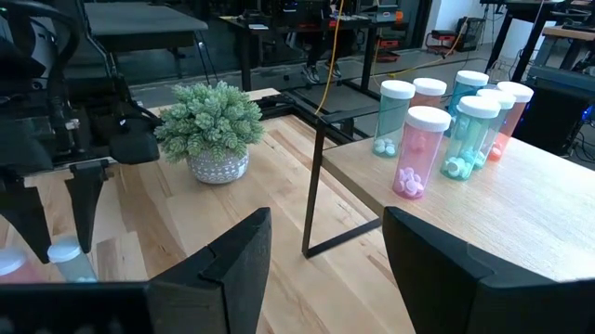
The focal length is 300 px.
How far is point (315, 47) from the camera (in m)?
2.717
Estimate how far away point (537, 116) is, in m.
2.276
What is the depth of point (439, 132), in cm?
18.3
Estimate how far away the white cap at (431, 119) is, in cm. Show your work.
Actual span ~ 2.5 cm
Endpoints: (407, 113), (449, 124)
Span in pixels = sqrt((449 - 407)**2 + (124 - 113)**2) = 43 px
Distance from the camera = focal length * actual span / span in pixels = 300 * 2.5 / 43 = 17.4 cm
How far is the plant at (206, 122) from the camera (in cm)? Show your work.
Actual span ~ 13.1 cm
Endpoints: (161, 124), (258, 120)
Span in pixels = sqrt((258 - 161)**2 + (124 - 120)**2) = 97 px
Distance from the camera = focal length * actual span / span in pixels = 300 * 13.1 / 97 = 40.5 cm
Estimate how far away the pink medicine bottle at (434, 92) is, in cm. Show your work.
Actual span ~ 2.3 cm
Endpoints: (416, 92), (445, 93)
Span in pixels = sqrt((445 - 416)**2 + (93 - 92)**2) = 29 px
Distance from the camera = focal length * actual span / span in pixels = 300 * 2.3 / 29 = 23.8 cm
